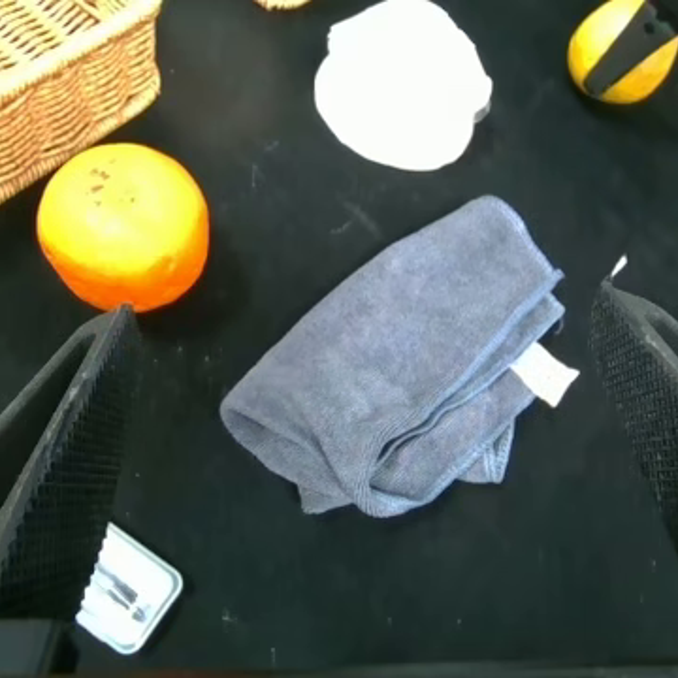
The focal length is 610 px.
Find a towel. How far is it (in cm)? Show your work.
Pixel: (405, 377)
Edge pixels: (340, 286), (504, 472)
Span in the image = √((504 − 340)² + (472 − 286)²) = 248 px
Actual span ≈ 12.0 cm
Distance from the camera = focal length × actual span / span in the image = 610 × 12.0 / 248 = 29.5 cm
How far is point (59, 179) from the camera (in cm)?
24.0
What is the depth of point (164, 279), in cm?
25.5
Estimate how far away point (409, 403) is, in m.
0.28
